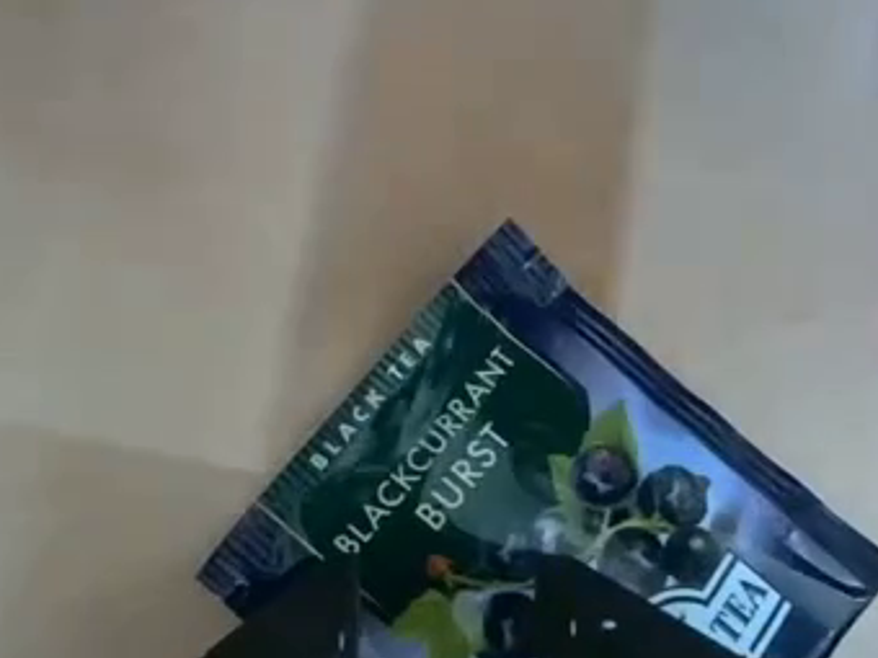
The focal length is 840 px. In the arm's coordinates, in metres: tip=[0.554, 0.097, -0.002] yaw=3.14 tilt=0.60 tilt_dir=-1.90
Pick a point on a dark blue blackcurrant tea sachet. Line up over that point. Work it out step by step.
Dark blue blackcurrant tea sachet: at (515, 445)
Spot straight below the gripper: (454, 596)
Gap right in the image ≈ 0.008 m
Gap up in the image ≈ 0.019 m
Image right, in the arm's axes = (cos(yaw), sin(yaw)) = (cos(3.14), sin(3.14)) = (-1.000, 0.002)
Image up, in the arm's axes = (-sin(yaw), cos(yaw)) = (-0.002, -1.000)
Move = gap right * image right + gap up * image up = 0.008 * (-1.000, 0.002) + 0.019 * (-0.002, -1.000) = (-0.008, -0.019) m
Goal = tip + move = (0.554, 0.097) + (-0.008, -0.019) = (0.546, 0.078) m
Distance to move = sqrt((-0.008)^2 + (-0.019)^2) = 0.021 m
Lined up before the move (within 0.02 m)? 0.021 >= 0.02, so no
